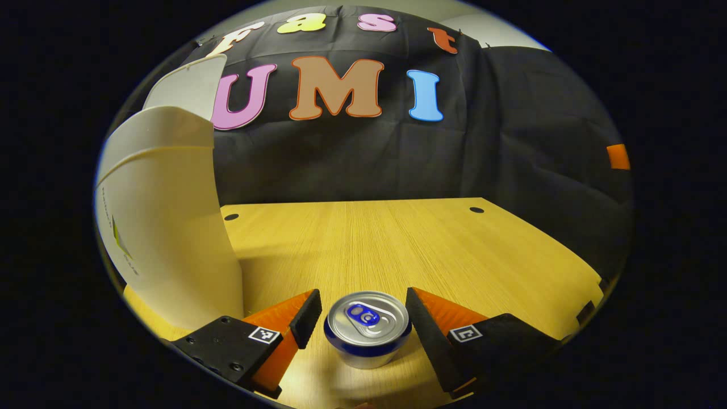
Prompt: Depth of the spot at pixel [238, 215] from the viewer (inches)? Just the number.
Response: 18.6

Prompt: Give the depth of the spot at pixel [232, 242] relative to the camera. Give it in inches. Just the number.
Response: 12.8

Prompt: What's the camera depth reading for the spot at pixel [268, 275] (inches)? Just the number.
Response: 9.7

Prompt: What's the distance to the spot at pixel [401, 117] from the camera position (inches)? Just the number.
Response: 21.4

